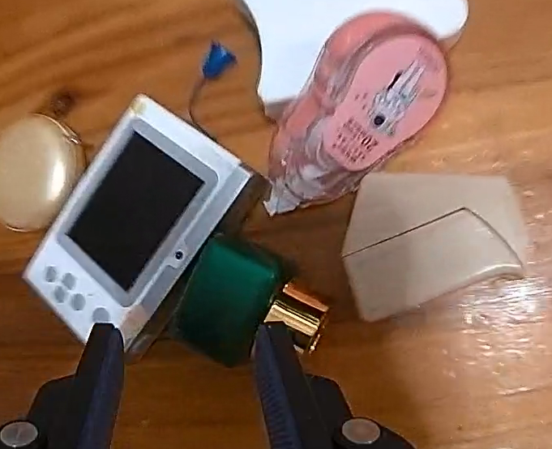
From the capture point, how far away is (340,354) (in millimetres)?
177

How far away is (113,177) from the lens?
0.18m

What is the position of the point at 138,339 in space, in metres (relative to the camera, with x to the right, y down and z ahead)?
(-0.049, 0.042, 0.173)

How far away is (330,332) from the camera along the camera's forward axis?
0.18m

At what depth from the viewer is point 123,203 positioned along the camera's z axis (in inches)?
6.95

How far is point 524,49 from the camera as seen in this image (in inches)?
6.71

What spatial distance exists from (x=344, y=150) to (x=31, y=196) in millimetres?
135

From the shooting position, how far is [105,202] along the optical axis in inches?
7.02

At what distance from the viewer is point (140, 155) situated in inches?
6.96

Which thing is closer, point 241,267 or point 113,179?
point 241,267

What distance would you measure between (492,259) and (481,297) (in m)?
0.03

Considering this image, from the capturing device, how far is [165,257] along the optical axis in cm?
16.9

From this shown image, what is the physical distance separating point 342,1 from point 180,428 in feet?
0.57

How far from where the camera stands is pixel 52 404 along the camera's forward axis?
0.271 feet

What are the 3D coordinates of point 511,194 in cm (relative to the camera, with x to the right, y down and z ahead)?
(7.5, -0.9, 14.5)

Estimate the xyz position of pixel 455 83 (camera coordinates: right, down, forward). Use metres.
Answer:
(0.069, -0.052, 0.177)

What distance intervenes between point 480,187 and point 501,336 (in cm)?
5.6

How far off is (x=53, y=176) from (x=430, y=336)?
0.16m

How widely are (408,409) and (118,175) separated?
137 mm

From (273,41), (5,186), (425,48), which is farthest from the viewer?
(5,186)

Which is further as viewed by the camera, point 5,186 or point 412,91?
point 5,186

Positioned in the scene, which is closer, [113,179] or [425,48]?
[425,48]

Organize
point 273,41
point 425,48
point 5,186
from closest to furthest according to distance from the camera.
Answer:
1. point 425,48
2. point 273,41
3. point 5,186
